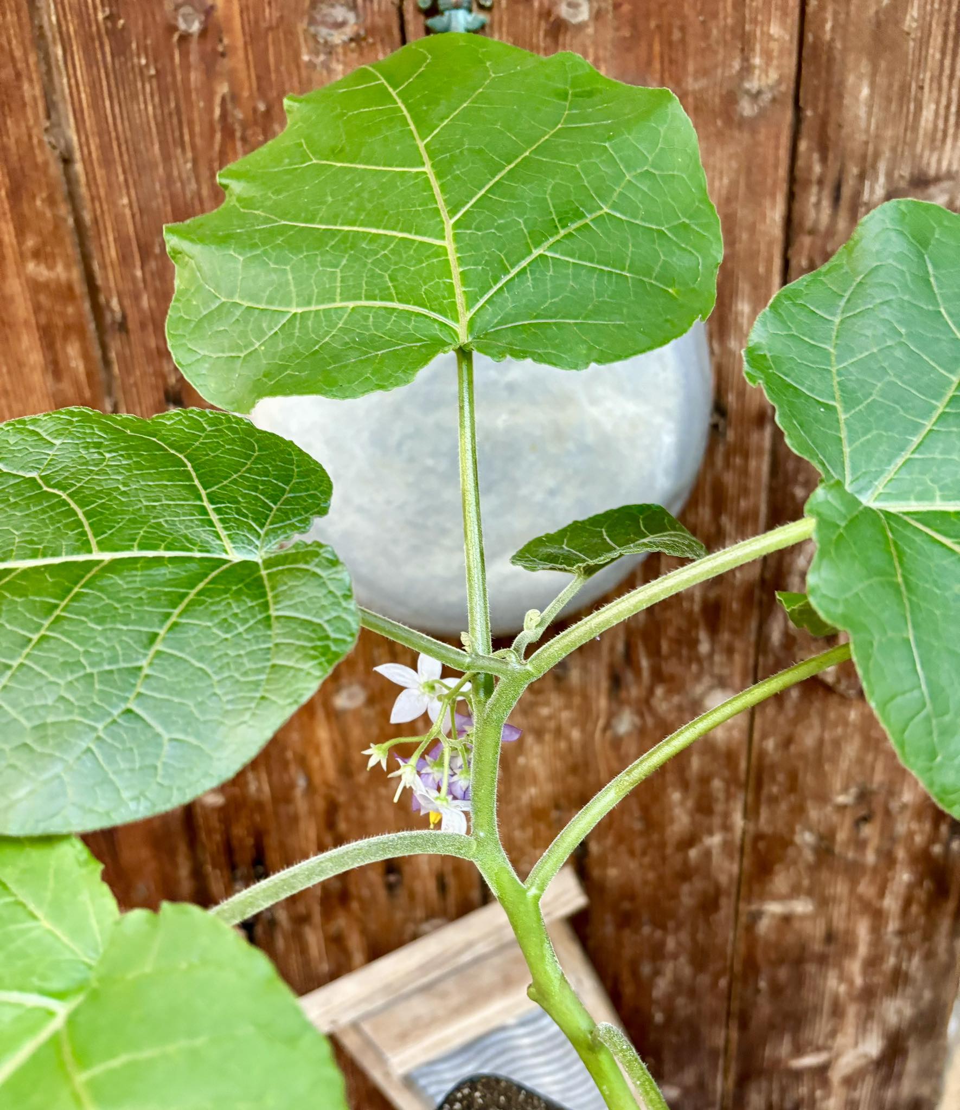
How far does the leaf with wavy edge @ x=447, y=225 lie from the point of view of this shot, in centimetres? The photo places the leaf with wavy edge @ x=447, y=225 at a depth of 41.4 centimetres.
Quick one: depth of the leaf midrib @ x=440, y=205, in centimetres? Relative to the camera, the leaf midrib @ x=440, y=205 sits at a depth of 41.2 centimetres.
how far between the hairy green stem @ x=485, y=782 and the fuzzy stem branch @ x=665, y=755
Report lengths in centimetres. Straight-line distance, the hairy green stem @ x=485, y=782 to the fuzzy stem branch @ x=665, y=755: 5.4 centimetres.
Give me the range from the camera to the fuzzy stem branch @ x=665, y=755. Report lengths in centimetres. Measured from the camera, the fuzzy stem branch @ x=665, y=755 is 39.3 centimetres away.
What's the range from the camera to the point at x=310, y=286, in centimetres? From the lens, the point at x=310, y=286 is about 41.6 centimetres away.
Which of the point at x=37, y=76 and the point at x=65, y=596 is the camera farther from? Comparing the point at x=65, y=596 and the point at x=37, y=76, the more distant object is the point at x=37, y=76.
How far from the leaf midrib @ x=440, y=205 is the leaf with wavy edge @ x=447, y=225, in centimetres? distance from the leaf with wavy edge @ x=447, y=225 to the leaf midrib @ x=440, y=205 is roughly 0.6 centimetres
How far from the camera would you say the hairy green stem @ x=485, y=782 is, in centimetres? The camera sees the hairy green stem @ x=485, y=782 at a depth of 39.1 centimetres.
